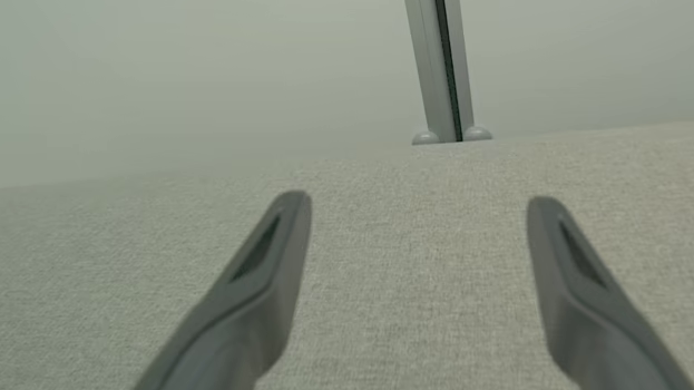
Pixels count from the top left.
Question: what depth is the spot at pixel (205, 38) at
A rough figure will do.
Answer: around 740mm

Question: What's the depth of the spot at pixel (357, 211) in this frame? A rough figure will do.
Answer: around 346mm

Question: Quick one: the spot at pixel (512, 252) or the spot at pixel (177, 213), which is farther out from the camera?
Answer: the spot at pixel (177, 213)

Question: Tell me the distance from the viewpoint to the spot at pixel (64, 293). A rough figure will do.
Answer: around 344mm

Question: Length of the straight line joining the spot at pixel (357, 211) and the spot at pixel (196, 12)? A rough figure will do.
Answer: around 492mm

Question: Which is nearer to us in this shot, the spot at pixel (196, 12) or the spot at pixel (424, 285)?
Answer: the spot at pixel (424, 285)

